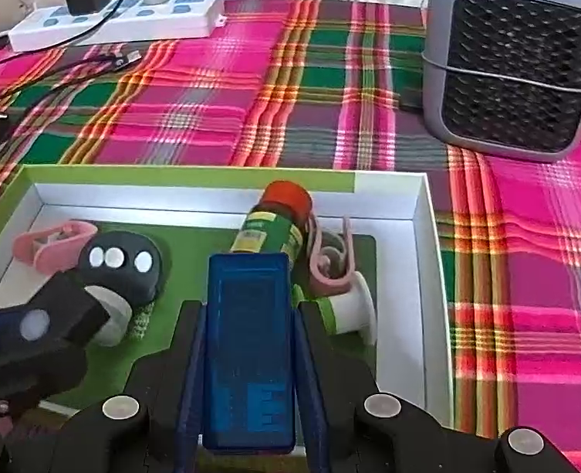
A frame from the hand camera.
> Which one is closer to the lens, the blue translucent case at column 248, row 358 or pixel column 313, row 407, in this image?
That's pixel column 313, row 407.
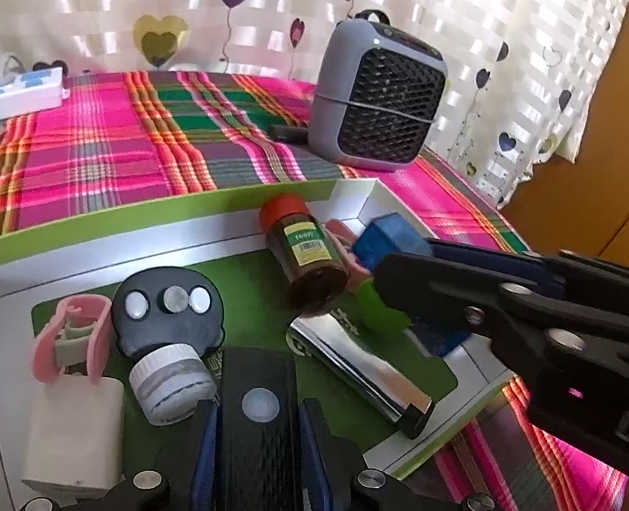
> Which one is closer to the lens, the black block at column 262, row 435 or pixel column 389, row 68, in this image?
That's the black block at column 262, row 435.
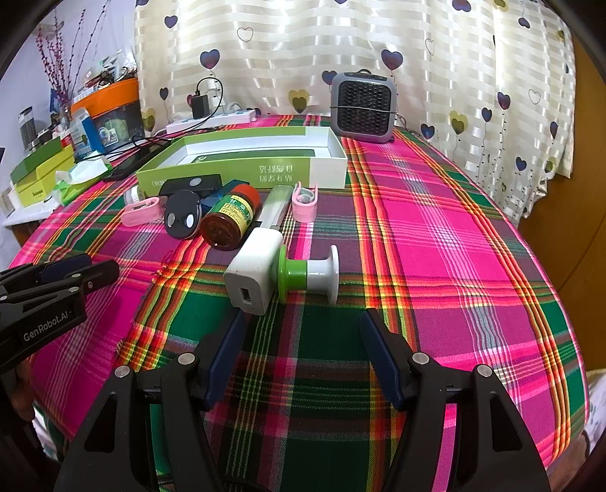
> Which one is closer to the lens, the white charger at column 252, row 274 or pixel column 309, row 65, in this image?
That's the white charger at column 252, row 274.
